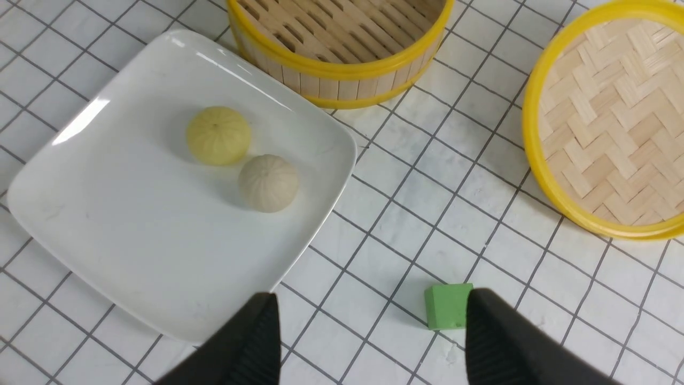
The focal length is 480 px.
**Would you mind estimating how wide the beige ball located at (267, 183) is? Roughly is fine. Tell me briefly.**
Something like 5 cm.

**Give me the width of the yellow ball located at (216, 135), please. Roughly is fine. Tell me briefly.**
About 6 cm, judging by the image.

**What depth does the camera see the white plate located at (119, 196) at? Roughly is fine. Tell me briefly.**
Approximately 44 cm.

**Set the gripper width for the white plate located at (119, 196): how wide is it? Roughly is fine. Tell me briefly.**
24 cm, roughly.

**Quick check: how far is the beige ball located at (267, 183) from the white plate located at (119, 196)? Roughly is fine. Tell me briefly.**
roughly 14 cm

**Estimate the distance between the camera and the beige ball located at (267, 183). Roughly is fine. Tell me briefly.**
I'd say 41 cm.

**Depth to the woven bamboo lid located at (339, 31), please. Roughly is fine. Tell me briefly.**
The depth is 49 cm.

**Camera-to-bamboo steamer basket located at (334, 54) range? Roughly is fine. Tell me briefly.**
48 cm, roughly.

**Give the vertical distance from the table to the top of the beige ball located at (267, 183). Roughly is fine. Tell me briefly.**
It reaches 4 cm.

